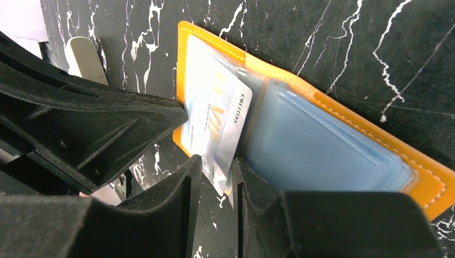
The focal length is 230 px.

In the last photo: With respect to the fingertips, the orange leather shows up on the right side of the frame.
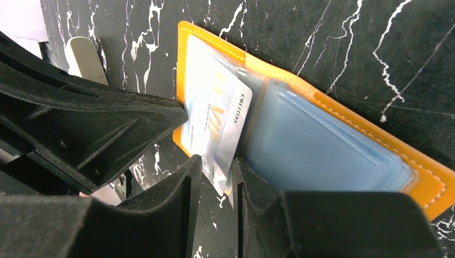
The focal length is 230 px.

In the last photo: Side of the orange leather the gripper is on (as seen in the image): left
